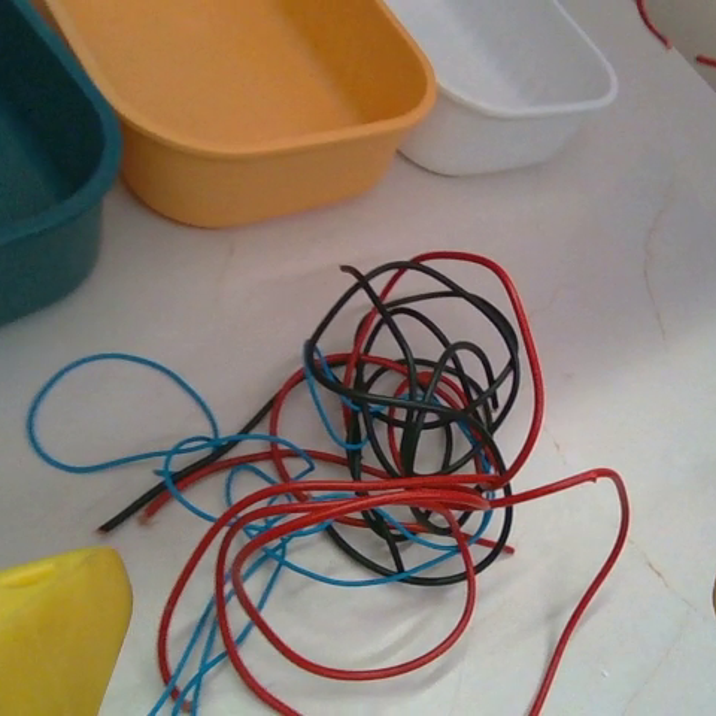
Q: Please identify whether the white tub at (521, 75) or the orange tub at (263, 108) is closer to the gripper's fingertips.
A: orange tub
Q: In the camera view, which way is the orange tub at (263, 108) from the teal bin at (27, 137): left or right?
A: right
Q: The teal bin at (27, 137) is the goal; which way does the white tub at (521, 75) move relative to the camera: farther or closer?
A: closer
